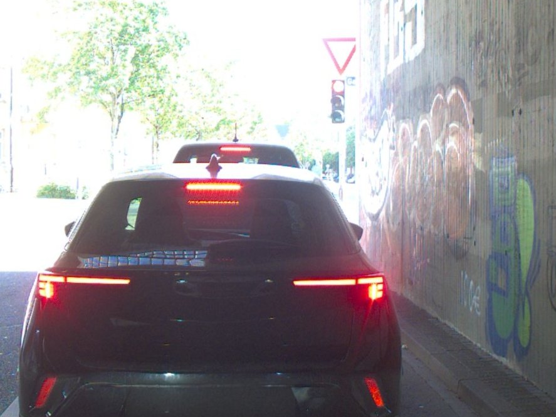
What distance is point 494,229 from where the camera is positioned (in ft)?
27.0

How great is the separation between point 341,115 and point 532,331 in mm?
12461

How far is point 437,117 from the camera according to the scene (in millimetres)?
10255

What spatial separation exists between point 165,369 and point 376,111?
10429 millimetres

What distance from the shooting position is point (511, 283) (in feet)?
25.3

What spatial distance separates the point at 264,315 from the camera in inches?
172

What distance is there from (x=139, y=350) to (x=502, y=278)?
435cm

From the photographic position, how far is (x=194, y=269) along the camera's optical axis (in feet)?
13.7

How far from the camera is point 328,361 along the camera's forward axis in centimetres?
432

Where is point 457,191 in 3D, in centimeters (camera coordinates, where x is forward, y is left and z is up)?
(946, -167, 15)

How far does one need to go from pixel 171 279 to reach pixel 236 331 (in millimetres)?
341

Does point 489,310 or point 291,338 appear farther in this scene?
point 489,310

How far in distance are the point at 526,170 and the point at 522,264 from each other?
660 mm

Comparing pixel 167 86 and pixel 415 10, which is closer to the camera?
pixel 415 10

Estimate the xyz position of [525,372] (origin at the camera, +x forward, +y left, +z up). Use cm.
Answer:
(730, -177, -111)

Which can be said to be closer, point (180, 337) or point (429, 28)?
point (180, 337)

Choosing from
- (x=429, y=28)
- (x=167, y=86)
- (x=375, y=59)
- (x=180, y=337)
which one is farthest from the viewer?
(x=167, y=86)

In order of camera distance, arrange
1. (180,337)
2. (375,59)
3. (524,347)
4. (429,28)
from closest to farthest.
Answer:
(180,337) < (524,347) < (429,28) < (375,59)

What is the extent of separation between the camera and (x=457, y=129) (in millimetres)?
9462

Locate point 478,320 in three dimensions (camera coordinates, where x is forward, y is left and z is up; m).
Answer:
(8.73, -1.72, -0.91)

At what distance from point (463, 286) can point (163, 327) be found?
17.9 ft

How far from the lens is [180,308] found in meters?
4.29

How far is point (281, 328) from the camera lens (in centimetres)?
437
